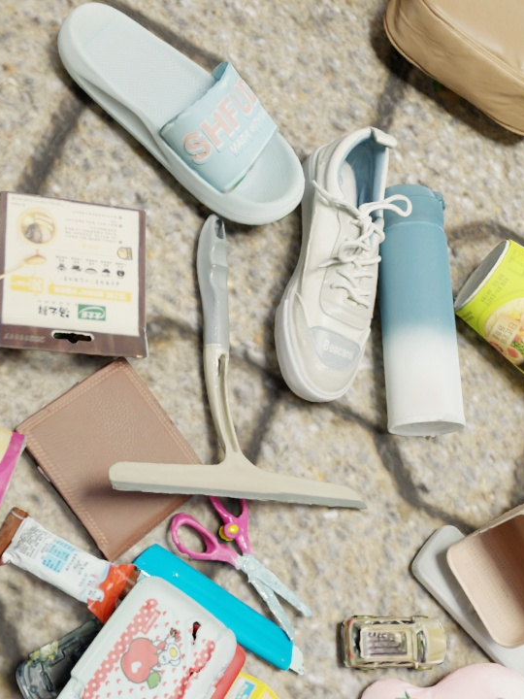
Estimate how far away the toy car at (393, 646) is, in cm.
69.6
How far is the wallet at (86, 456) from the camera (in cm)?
66.1
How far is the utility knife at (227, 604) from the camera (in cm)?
66.3
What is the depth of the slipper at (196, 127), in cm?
73.5
